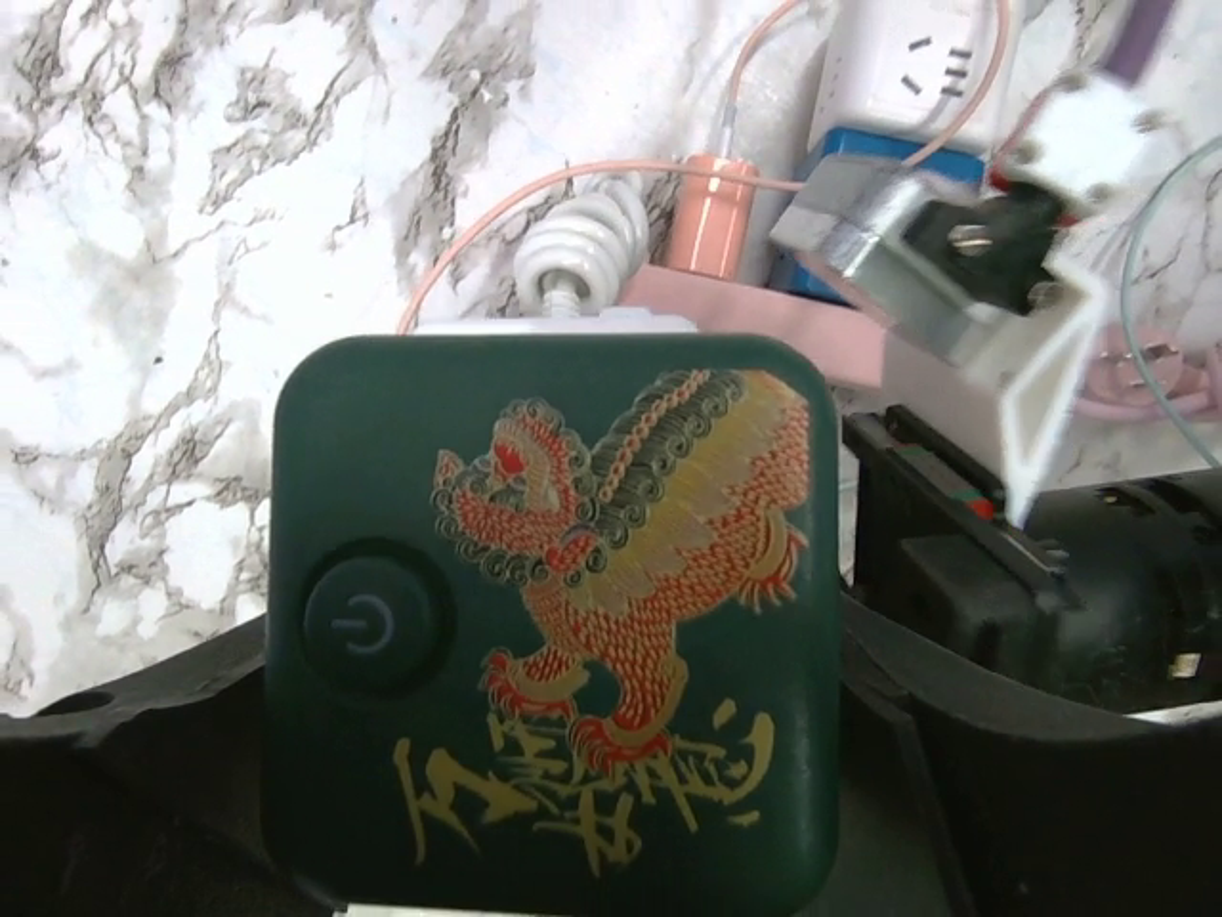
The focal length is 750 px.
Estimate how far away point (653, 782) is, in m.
0.07
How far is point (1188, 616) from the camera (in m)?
0.16
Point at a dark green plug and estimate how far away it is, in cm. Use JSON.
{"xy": [554, 631], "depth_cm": 6.9}
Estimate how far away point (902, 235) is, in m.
0.14
